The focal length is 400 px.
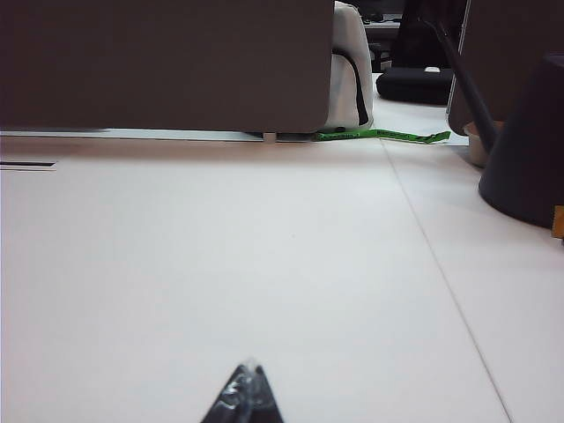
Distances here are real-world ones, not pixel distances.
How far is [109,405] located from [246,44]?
53.6 centimetres

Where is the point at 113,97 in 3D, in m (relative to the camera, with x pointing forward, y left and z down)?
(0.677, 0.292, -0.190)

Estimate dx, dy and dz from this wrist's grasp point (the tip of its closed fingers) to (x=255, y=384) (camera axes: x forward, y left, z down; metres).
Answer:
(0.178, 0.013, 0.081)

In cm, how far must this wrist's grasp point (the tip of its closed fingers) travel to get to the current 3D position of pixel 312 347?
21.8

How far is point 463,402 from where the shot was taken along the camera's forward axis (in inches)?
10.30

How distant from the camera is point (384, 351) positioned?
11.78 inches

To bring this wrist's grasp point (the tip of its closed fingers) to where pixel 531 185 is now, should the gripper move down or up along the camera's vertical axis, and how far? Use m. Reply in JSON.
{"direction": "up", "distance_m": 0.065}

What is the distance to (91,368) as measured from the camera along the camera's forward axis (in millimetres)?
285

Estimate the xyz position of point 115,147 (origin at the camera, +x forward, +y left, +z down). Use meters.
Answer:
(0.689, 0.295, -0.107)

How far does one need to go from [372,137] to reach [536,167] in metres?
0.327

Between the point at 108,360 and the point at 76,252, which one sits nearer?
the point at 108,360

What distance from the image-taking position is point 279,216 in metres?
0.482

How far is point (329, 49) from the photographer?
0.632m

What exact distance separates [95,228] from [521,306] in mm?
435

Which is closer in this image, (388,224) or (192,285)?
(192,285)

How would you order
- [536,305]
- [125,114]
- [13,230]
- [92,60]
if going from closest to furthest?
1. [536,305]
2. [13,230]
3. [92,60]
4. [125,114]

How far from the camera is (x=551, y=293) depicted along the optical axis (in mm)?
357

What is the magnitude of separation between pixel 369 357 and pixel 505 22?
0.576 meters

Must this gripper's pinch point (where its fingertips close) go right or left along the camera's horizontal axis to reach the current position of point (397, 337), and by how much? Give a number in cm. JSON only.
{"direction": "right", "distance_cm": 9.5}

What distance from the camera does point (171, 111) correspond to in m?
0.686

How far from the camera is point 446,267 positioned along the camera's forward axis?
0.392 meters

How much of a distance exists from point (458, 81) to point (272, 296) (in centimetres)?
45.1

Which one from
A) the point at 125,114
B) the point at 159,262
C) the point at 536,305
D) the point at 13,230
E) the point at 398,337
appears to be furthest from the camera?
the point at 125,114

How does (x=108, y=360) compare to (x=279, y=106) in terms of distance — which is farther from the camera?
(x=279, y=106)

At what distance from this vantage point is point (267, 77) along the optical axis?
2.143 feet

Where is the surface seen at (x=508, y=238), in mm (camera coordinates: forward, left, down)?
(438, -241, 31)

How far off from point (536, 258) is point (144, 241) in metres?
0.404
